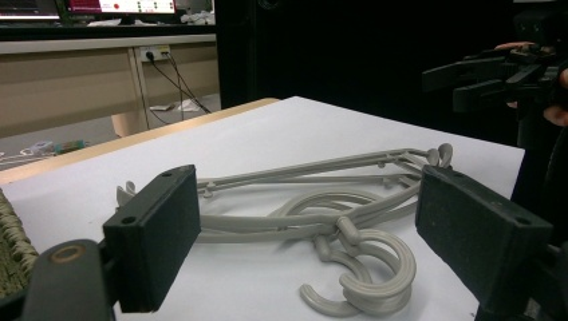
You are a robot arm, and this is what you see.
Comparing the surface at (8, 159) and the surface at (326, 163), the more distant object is the surface at (8, 159).
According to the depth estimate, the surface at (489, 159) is 47 cm from the camera.
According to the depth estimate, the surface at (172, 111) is 251 cm from the camera.
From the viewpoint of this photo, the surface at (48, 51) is 130 cm away.
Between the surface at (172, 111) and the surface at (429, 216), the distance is 266 cm.
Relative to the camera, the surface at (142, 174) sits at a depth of 41 cm.
